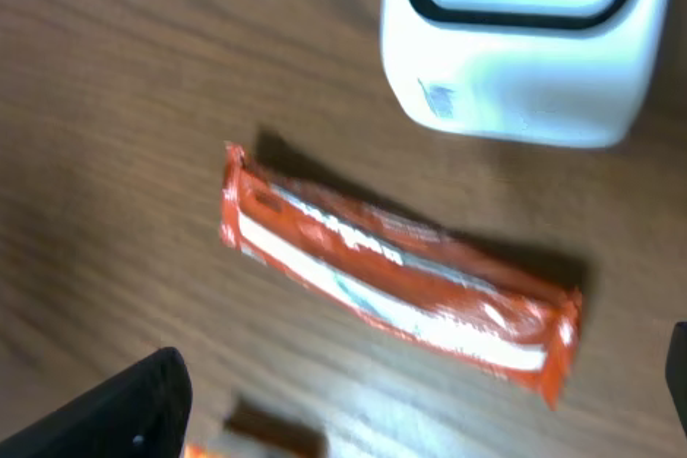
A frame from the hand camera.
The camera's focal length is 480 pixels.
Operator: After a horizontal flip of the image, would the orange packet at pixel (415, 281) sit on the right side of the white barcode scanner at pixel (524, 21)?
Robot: yes
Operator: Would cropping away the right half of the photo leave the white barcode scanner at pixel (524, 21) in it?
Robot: no
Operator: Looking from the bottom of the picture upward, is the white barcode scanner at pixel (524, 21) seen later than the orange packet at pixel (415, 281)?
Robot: yes
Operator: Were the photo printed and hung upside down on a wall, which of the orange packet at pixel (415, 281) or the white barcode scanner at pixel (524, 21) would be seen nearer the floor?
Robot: the white barcode scanner
